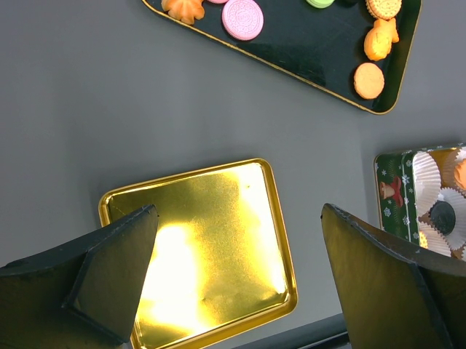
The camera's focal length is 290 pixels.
To grab the orange cookie at x=369, y=81, do I steer left or right?
Right for the orange cookie at x=369, y=81.

The black tray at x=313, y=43 and the paper cup at x=426, y=174, which one is more close to the robot fingers?
The black tray is nearest.

Question for the scene: gripper goes 13 centimetres ahead in its facing direction — is the orange cookie at x=369, y=81 still beyond it?
Yes.

